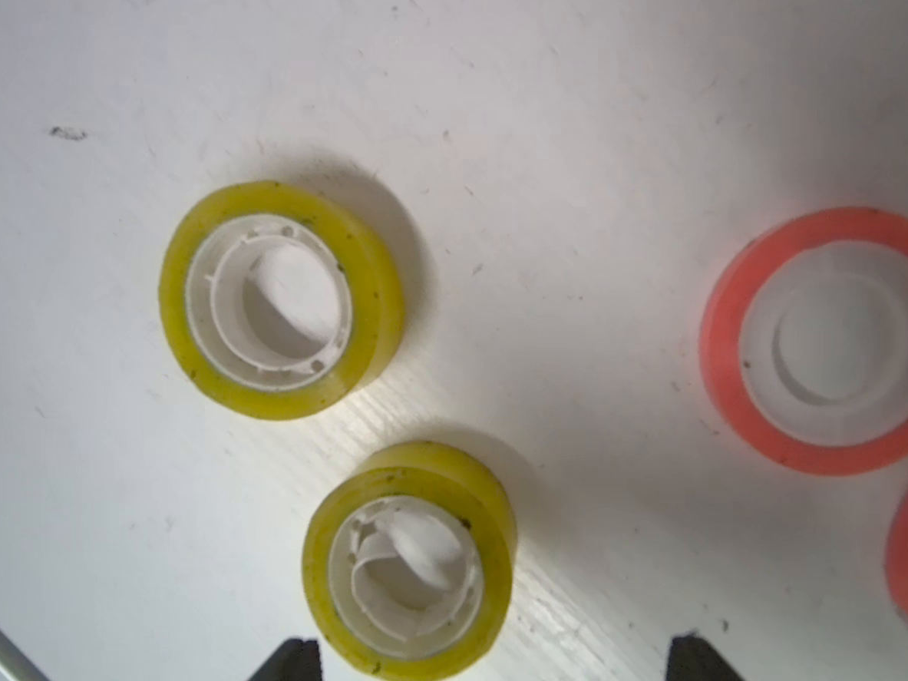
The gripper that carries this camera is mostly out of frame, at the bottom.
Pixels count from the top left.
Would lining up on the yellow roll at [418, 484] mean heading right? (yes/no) no
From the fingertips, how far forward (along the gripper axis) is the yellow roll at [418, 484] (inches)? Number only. 1.0
